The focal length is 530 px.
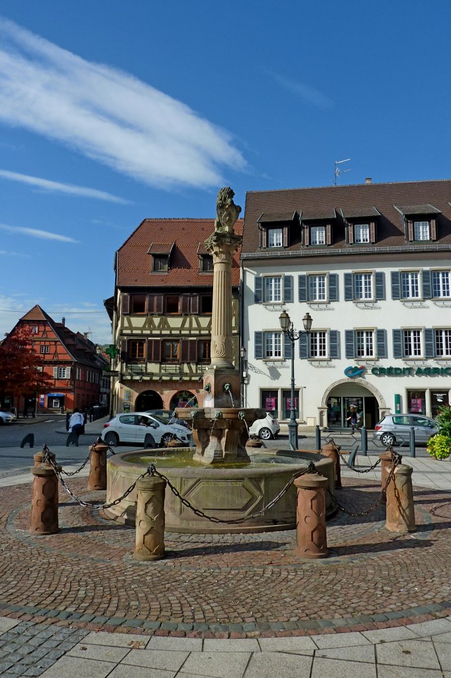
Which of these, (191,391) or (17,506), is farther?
(191,391)

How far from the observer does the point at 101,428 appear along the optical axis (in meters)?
34.1

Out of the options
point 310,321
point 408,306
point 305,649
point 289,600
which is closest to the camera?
point 305,649

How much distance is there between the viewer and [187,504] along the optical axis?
7797 millimetres

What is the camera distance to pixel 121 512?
895cm

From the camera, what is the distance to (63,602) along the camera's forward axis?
530 cm

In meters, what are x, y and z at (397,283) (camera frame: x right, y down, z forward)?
(10.73, -3.50, 33.44)

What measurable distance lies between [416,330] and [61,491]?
87.0 feet

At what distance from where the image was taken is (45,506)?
7984 mm

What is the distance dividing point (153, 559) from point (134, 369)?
31952mm

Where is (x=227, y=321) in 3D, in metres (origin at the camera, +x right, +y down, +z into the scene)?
(0.04, -0.38, 11.58)

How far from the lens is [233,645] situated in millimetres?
4406

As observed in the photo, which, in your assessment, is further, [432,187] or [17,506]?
[432,187]

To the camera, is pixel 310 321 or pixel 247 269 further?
pixel 247 269

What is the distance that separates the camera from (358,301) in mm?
33656

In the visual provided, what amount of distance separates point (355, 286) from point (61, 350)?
38414 millimetres

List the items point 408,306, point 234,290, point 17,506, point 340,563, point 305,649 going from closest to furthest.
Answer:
1. point 305,649
2. point 340,563
3. point 17,506
4. point 408,306
5. point 234,290

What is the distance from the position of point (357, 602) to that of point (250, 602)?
41.8 inches

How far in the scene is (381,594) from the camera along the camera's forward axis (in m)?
5.56

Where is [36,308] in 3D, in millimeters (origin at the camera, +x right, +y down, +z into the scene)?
(-21336, -3481, 60438)

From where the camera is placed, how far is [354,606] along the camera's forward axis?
521 cm

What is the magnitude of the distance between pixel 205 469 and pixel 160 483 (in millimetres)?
1531

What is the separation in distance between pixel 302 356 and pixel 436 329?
8.39 metres
